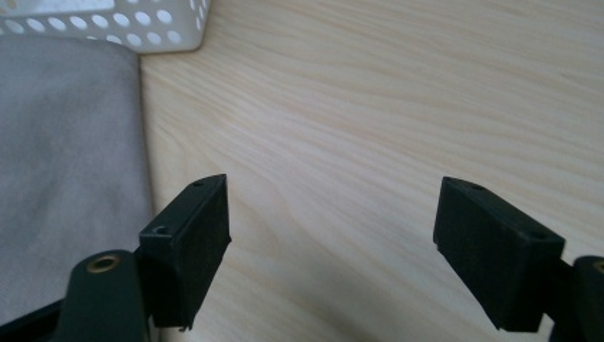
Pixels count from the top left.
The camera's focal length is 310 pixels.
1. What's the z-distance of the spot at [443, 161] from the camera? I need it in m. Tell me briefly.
That's 0.165 meters.
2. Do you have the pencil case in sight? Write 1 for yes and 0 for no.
0
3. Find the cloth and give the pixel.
[63, 158]
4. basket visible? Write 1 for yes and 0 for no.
1
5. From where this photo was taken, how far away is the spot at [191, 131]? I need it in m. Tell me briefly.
0.185 meters, roughly.
